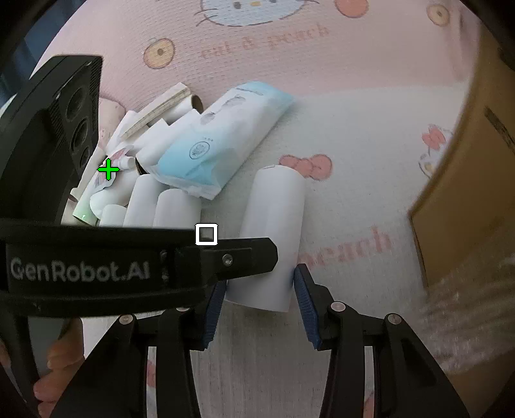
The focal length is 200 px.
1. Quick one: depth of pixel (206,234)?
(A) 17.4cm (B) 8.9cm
(A) 17.4cm
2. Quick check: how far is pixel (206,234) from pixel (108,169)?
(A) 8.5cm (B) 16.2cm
(B) 16.2cm
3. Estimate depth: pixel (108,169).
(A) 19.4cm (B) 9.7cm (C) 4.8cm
(A) 19.4cm
